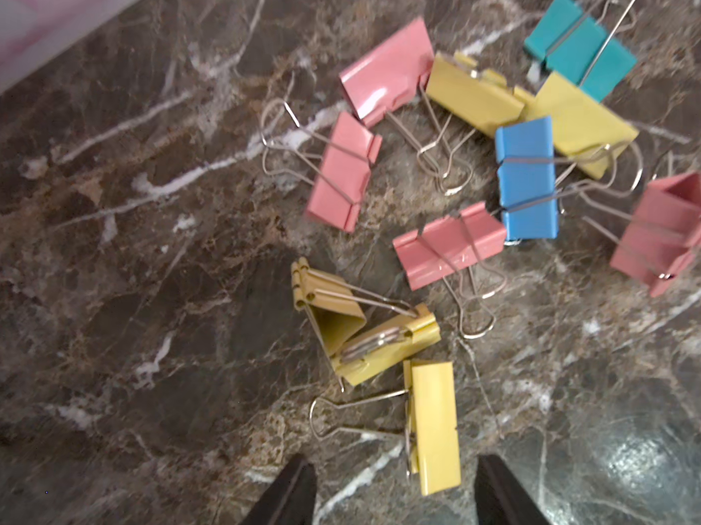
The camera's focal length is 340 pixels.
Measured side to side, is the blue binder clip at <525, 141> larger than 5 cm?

no

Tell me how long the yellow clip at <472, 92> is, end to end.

around 4.8 cm

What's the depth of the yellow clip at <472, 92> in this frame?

around 16.1 cm

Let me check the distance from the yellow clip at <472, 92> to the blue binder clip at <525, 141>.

around 3.4 cm

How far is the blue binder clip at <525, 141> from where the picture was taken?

around 15.4 cm

